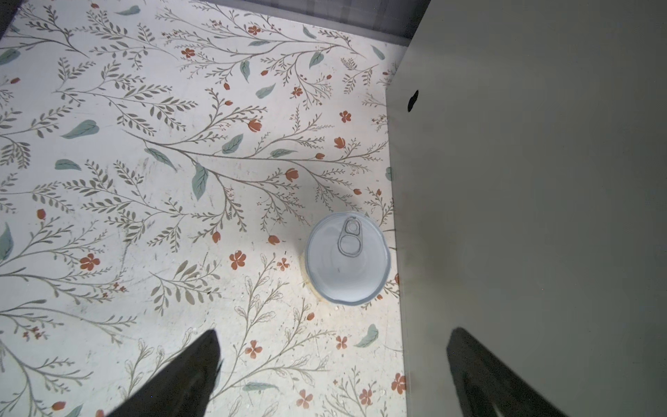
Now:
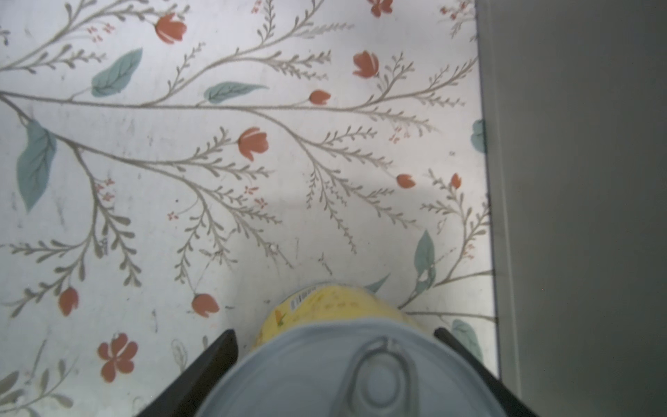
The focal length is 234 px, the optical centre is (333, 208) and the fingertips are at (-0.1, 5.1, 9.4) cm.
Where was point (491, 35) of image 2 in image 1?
[391, 132]
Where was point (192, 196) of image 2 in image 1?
[267, 196]
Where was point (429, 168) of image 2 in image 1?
[367, 186]
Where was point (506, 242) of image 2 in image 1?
[399, 217]
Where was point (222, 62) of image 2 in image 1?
[277, 140]
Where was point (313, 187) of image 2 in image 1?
[318, 193]
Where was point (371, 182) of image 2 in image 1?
[342, 192]
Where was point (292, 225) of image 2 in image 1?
[309, 208]
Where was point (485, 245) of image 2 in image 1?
[391, 219]
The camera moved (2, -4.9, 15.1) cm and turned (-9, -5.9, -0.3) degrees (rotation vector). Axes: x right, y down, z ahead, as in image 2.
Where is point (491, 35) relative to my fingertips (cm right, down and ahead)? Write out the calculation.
In image 1: (391, 132)
Lens distortion: small
Without the rotation = (391, 132) rotated by (9, 5.9, 0.3) degrees = (423, 86)
Parallax in x = 423 − 491 = -68 px
Pixels from centre = 423 − 333 = 90 px
Depth = (focal length × move right − pixels from centre × move ahead) / parallax = (234 × 2 − 90 × 15.1) / (-68) = (468 − 1359) / (-68) = -891 / (-68) = 13.1 cm
Right of the camera ≈ 8.8 cm
Down from the camera ≈ -9.1 cm
From the fingertips = (right, down, depth) − fingertips = (8.8, -9.1, 13.1) − (-0.1, 5.1, 9.4) = (8.9, -14.2, 3.7) cm
Would closing now pinch that exact spot? no
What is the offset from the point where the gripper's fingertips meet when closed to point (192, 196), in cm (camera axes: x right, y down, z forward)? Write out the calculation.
In image 1: (267, 196)
Lens distortion: small
Without the rotation = (267, 196) rotated by (9, 5.9, 0.3) degrees = (291, 159)
Parallax in x = 291 − 192 = 99 px
Pixels from centre = 291 − 333 = -42 px
Depth = (focal length × move right − pixels from centre × move ahead) / parallax = (234 × 2 − (-42) × 15.1) / 99 = (468 − (-634.2)) / 99 = 1102.2 / 99 = 11.1 cm
Right of the camera = (x − centre x) × depth / focal length = (192 − 333) × 11.1 / 234 = -6.7 cm
Down from the camera = (y − centre y) × depth / focal length = (196 − 208) × 11.1 / 234 = -0.6 cm
From the fingertips = (right, down, depth) − fingertips = (-6.7, -0.6, 11.1) − (-0.1, 5.1, 9.4) = (-6.6, -5.7, 1.7) cm
Would closing now pinch that exact spot? no
